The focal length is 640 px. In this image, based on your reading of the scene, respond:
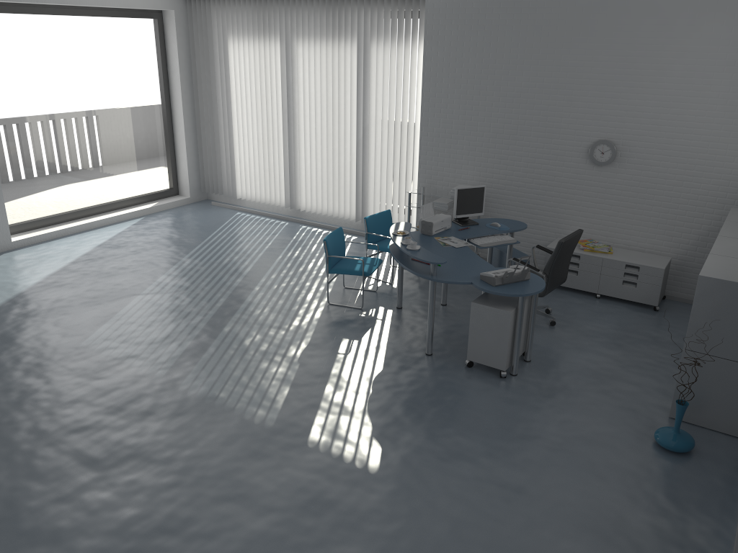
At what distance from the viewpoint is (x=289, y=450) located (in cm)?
436

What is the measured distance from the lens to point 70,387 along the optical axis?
5.07 m

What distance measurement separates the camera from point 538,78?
7108mm

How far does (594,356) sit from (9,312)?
18.6 ft

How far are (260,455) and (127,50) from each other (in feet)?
24.3

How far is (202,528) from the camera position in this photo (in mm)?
3655

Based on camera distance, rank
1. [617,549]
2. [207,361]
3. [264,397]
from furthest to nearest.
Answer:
[207,361] → [264,397] → [617,549]

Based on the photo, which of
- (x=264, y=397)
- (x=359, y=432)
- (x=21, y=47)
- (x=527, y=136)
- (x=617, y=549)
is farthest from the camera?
(x=21, y=47)

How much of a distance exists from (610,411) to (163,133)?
8157 mm

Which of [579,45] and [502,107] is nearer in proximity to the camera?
[579,45]

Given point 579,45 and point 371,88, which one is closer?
point 579,45

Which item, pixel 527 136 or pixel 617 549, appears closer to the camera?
pixel 617 549

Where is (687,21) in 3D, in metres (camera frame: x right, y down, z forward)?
(3.08, -2.47, 6.19)

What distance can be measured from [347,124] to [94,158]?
12.3 ft

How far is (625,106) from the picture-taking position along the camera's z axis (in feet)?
22.0

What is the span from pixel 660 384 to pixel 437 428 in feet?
6.62

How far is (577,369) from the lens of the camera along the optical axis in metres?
5.49

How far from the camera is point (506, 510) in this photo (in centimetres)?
384

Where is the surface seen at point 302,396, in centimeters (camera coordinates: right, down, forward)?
(-52, 94, 501)

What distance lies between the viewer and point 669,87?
21.1 ft

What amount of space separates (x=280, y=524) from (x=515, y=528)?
136 centimetres

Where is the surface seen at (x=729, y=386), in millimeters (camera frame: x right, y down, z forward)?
(2541, 774, 4502)

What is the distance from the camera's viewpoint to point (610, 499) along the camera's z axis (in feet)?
12.9
